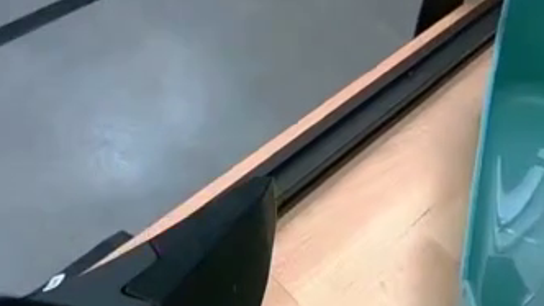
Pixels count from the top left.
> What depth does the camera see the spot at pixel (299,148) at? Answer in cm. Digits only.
26.4
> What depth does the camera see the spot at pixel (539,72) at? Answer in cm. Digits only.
27.5
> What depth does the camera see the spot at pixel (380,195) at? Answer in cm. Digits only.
26.1
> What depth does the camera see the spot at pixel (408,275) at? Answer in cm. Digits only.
23.7
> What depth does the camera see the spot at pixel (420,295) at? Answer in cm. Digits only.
23.2
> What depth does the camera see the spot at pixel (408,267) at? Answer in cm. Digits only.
24.0
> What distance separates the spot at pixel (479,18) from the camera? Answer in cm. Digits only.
30.7
